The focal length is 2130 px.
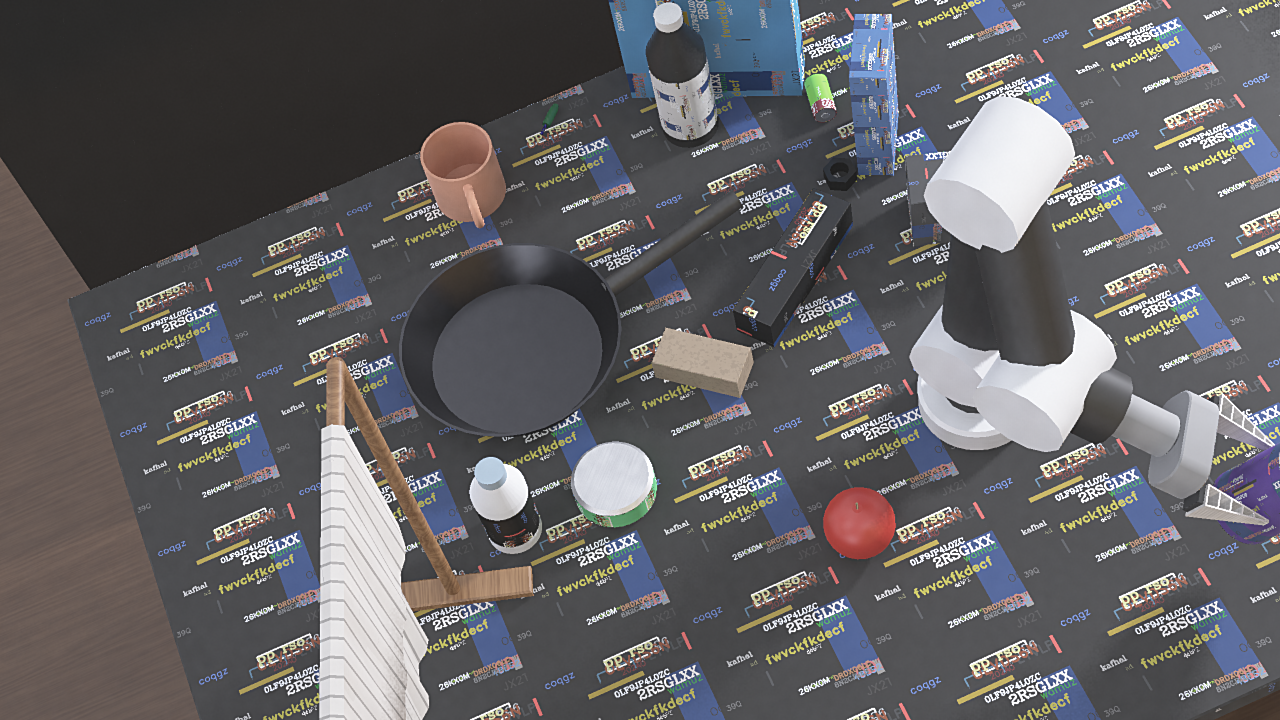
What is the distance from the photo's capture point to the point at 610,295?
226.6 cm

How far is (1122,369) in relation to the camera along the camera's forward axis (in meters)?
2.181

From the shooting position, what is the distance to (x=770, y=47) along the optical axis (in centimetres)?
235.1

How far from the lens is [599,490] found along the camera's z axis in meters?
2.158

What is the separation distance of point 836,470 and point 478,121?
810 millimetres

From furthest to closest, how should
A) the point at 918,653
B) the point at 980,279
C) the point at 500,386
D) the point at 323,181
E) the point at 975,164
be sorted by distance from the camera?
the point at 323,181 > the point at 500,386 > the point at 918,653 > the point at 980,279 > the point at 975,164

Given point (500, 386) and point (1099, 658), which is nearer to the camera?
point (1099, 658)

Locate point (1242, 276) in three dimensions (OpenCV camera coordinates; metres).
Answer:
(0.627, -0.087, 2.217)

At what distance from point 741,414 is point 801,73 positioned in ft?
1.417

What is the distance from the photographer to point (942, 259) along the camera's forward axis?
228.1cm

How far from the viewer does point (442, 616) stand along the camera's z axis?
7.055 feet

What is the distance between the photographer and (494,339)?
90.83 inches

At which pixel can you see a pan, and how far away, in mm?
(524, 331), 2307 mm

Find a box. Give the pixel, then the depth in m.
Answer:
[793,267], 2.251 m

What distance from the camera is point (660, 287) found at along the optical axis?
2.315m

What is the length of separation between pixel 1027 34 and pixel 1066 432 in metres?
0.694

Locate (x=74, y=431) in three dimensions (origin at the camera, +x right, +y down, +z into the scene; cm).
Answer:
(-86.5, 10.9, 326.1)

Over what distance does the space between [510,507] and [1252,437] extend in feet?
2.329

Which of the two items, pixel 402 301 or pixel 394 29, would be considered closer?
pixel 402 301
